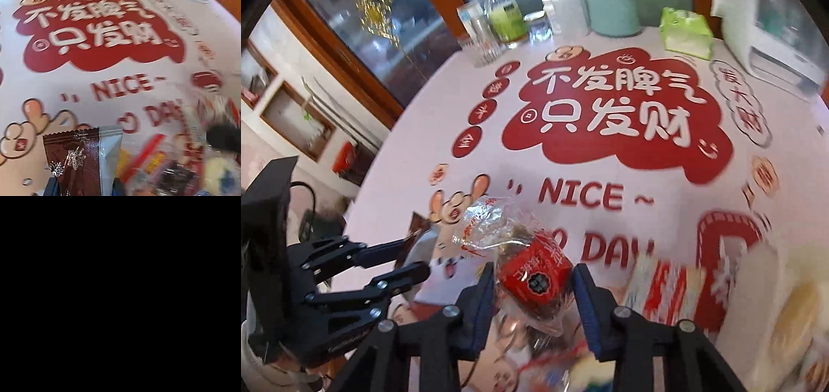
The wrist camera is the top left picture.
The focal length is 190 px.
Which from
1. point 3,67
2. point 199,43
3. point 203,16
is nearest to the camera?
point 3,67

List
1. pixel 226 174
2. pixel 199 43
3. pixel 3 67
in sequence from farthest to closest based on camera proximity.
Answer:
1. pixel 199 43
2. pixel 3 67
3. pixel 226 174

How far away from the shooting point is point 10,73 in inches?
9.64

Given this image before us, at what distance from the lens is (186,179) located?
0.196m

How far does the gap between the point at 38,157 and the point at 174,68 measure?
0.262 m

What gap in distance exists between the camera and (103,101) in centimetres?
25.2

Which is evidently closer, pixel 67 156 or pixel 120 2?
pixel 67 156

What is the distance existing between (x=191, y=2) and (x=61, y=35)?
1.583 feet

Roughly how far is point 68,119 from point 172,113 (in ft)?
0.488

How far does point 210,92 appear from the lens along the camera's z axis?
1.049 ft

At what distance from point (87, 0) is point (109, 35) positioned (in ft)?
0.466

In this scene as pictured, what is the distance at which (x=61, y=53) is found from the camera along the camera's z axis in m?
0.286

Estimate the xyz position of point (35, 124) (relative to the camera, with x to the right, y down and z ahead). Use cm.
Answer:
(-10.3, 3.1, 21.1)

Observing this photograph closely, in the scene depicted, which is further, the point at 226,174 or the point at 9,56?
the point at 9,56

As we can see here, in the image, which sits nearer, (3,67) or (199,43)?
(3,67)

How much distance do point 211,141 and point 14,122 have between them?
0.216m

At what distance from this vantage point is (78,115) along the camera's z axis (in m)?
0.232

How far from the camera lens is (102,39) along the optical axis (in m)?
0.324

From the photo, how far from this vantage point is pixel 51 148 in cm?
11.2

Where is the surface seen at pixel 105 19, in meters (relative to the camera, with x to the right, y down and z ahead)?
(-0.024, -0.163, 0.365)

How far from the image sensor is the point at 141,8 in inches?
16.84

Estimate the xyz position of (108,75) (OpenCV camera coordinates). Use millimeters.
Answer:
(-17, -33, 279)

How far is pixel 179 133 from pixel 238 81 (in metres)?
0.246
